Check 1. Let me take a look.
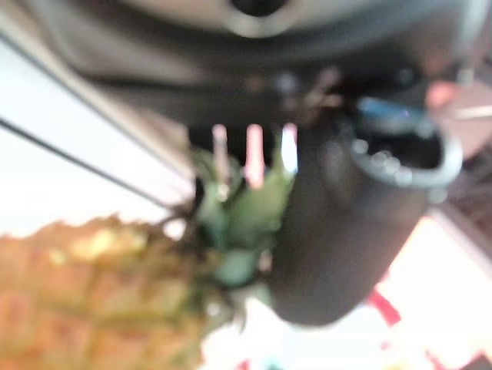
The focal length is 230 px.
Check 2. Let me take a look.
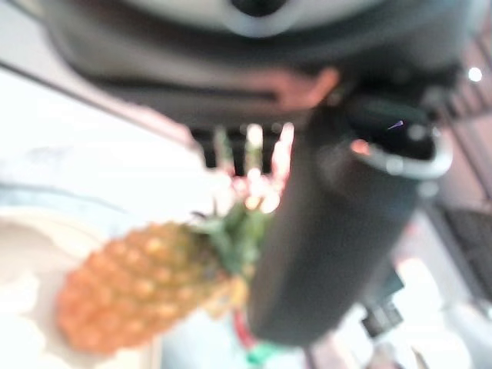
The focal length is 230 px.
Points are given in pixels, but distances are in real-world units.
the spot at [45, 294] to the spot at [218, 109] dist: 170 mm.
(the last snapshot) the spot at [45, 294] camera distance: 144 mm.
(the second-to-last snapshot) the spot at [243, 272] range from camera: 73 mm.
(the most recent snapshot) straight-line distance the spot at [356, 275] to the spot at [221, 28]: 63 mm.
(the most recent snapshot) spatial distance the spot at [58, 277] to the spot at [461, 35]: 224 mm.
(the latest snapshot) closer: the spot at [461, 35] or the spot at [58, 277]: The spot at [461, 35].
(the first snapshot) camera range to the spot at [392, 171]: 38 mm.
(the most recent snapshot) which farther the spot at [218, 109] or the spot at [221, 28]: The spot at [218, 109].
